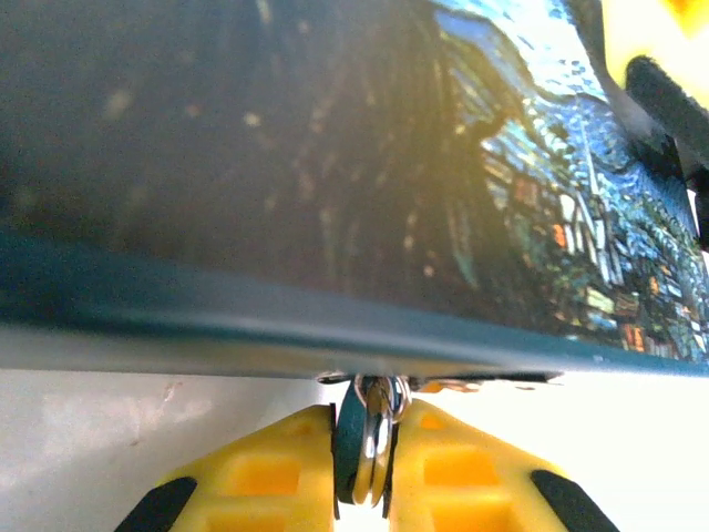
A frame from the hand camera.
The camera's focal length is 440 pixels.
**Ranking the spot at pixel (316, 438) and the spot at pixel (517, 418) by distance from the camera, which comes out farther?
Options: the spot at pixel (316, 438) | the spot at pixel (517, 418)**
the spot at pixel (517, 418)

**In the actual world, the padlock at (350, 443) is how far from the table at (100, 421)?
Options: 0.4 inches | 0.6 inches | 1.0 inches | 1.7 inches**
1.7 inches

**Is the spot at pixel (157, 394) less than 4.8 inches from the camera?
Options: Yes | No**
Yes

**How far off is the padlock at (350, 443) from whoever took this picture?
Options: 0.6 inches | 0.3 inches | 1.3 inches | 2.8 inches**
2.8 inches

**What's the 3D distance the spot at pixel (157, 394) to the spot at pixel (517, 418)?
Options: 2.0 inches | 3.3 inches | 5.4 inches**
5.4 inches

